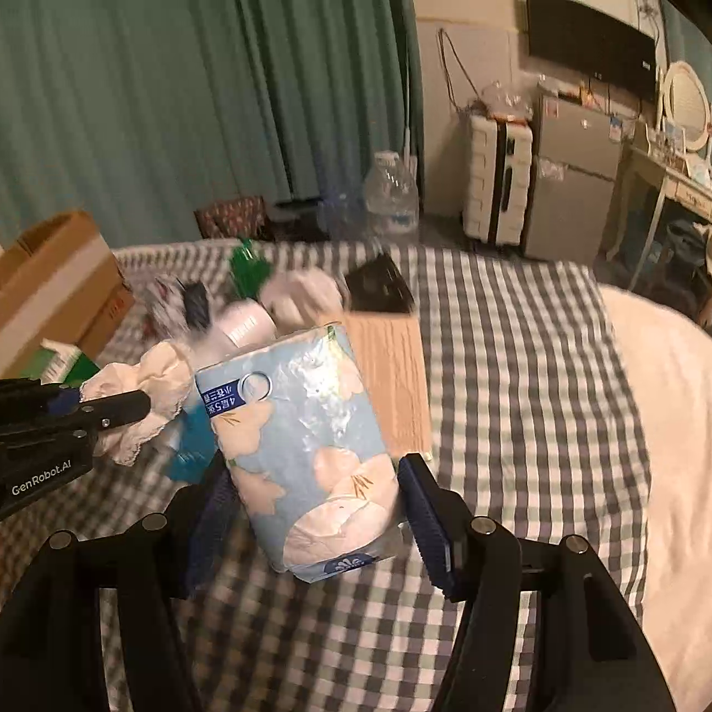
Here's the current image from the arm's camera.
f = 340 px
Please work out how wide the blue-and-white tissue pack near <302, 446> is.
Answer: approximately 4.7 centimeters
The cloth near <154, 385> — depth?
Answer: approximately 18.0 centimeters
